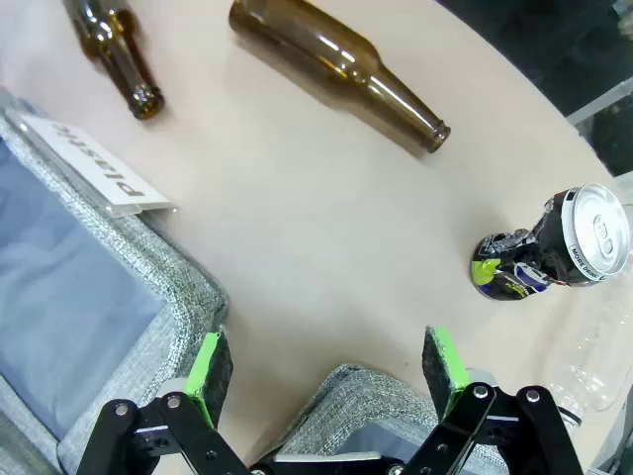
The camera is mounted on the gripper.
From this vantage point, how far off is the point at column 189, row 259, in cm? 24.5 centimetres
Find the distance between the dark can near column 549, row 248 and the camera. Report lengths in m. 0.178 metres
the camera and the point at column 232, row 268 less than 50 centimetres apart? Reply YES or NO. YES
